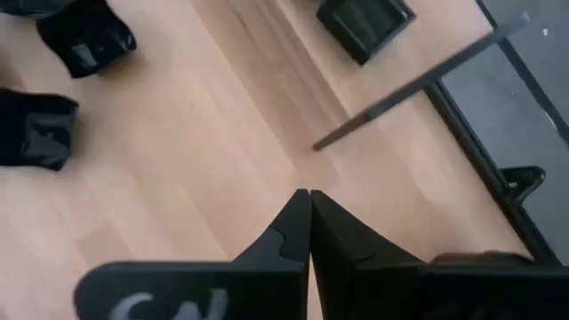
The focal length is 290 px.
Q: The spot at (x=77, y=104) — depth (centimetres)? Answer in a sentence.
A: The z-distance from the camera to the spot at (x=77, y=104) is 36.5 centimeters.
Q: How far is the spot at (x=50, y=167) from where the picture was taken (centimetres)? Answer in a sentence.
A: In this image, the depth of the spot at (x=50, y=167) is roughly 35.6 centimeters.
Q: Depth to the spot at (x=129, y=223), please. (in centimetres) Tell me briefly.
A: The spot at (x=129, y=223) sits 36.4 centimeters from the camera.
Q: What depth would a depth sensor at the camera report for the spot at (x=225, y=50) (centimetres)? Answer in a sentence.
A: The photo places the spot at (x=225, y=50) at a depth of 41.7 centimeters.
